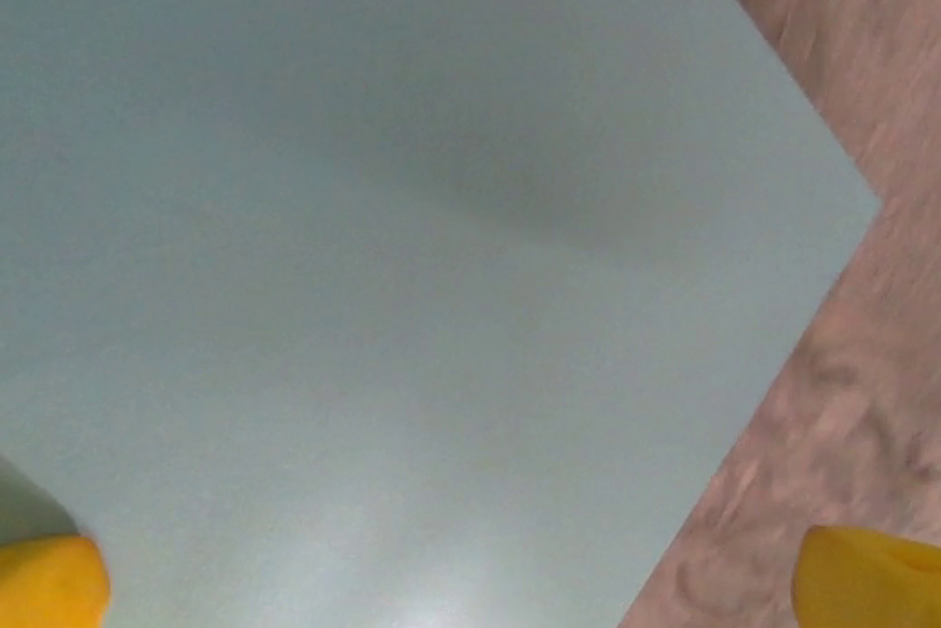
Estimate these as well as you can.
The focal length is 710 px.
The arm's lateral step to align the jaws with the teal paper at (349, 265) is 0.012 m to the left.
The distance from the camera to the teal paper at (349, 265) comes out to 0.095 m.
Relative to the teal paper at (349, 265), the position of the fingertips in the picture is lower.
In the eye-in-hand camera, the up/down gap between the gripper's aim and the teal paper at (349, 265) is 0.035 m up.
